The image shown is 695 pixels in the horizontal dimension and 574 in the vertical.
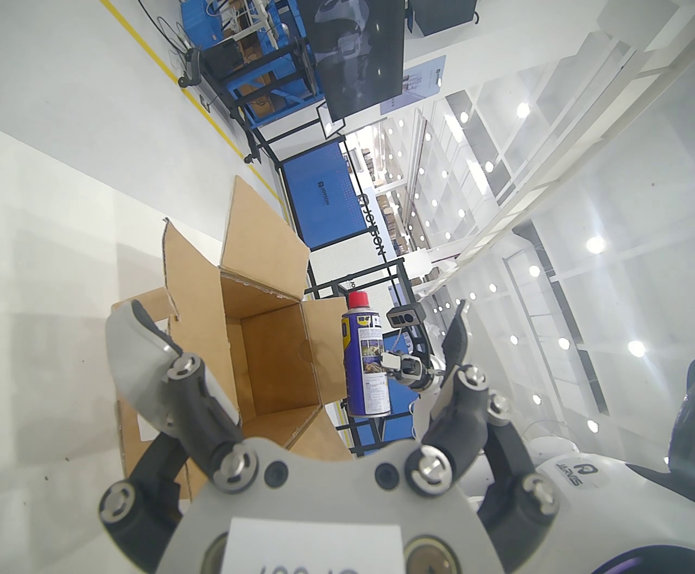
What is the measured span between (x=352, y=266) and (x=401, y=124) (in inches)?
132.73

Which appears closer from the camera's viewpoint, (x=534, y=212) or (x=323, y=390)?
(x=323, y=390)

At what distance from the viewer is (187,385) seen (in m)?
0.073

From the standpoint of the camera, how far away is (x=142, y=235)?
0.407 metres

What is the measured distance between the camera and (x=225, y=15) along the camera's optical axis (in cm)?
207.5

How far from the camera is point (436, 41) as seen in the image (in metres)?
2.853

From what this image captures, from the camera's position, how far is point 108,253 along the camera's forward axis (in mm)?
341

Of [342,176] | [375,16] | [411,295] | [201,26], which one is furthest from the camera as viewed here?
[342,176]

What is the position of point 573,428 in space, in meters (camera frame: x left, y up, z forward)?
(-4.350, -2.445, 4.343)

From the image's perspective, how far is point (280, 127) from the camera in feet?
10.878

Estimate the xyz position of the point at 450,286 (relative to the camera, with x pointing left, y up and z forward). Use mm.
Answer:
(-2780, 133, 6052)

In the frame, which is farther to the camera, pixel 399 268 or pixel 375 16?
pixel 375 16

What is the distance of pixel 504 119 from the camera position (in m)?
4.213

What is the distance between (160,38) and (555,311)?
6.360 m

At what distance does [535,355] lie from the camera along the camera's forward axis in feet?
16.239

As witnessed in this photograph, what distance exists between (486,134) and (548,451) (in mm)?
5547

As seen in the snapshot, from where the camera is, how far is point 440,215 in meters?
5.578

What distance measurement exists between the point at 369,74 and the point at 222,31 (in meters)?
1.350

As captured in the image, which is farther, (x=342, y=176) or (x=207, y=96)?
(x=342, y=176)

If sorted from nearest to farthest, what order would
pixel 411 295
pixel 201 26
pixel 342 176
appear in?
pixel 411 295, pixel 201 26, pixel 342 176

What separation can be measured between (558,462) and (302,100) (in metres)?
3.533

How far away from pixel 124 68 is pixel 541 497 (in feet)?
7.202

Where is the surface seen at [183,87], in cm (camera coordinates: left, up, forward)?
(114.6, 157.5, 189.5)
